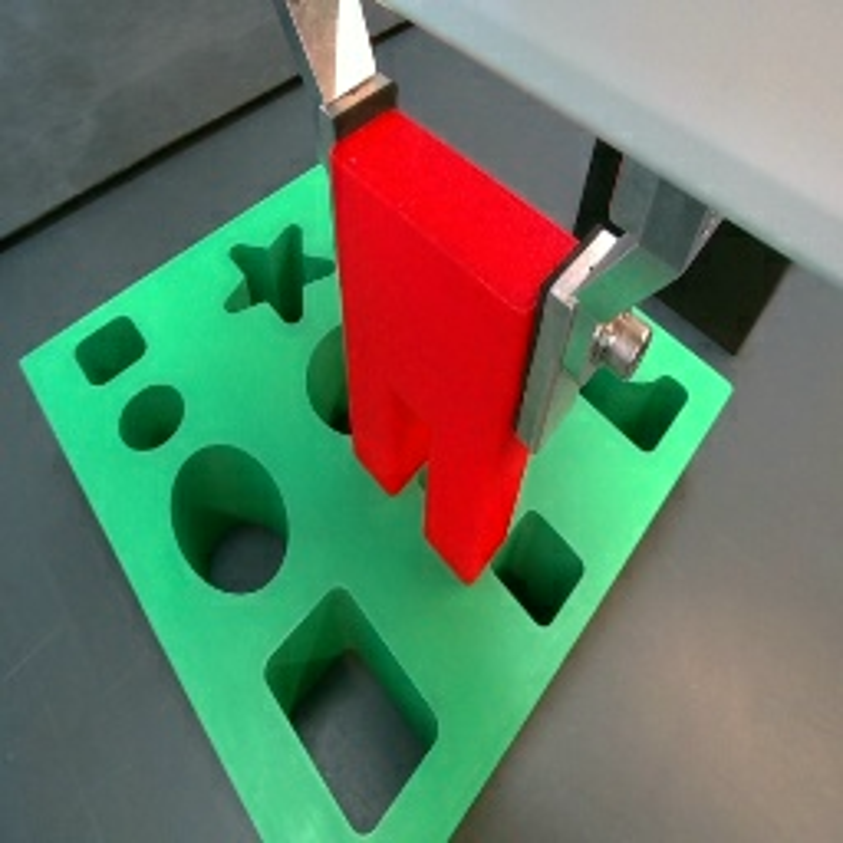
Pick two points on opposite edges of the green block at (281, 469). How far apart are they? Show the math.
Actual size ≈ 24.2 cm
Edges: (65, 333), (569, 651)
Size in the image = sqrt((569 - 65)^2 + (651 - 333)^2) = 596 px
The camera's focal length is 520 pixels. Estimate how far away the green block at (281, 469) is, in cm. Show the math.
Depth = focal length * actual size / size in the image = 520 * 24.2 / 596 = 21.1 cm
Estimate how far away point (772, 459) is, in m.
0.276
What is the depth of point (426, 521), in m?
0.183
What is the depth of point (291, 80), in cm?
44.7
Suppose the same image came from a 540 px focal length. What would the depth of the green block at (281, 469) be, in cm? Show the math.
Depth = focal length * actual size / size in the image = 540 * 24.2 / 596 = 21.9 cm
